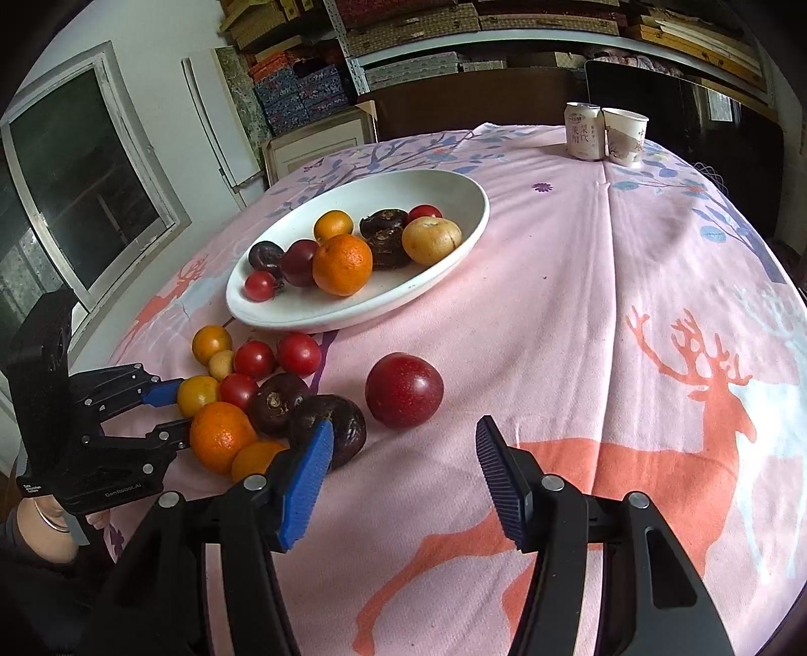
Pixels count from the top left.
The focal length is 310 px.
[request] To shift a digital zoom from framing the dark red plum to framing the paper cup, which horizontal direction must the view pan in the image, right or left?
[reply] right
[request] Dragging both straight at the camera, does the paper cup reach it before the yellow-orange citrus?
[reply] no
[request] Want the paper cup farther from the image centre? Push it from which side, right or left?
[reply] left
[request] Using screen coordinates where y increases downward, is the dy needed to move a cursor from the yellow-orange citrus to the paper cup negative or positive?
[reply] negative
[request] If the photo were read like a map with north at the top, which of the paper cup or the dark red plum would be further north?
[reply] the paper cup
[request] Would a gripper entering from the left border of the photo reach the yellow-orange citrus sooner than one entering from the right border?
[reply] yes
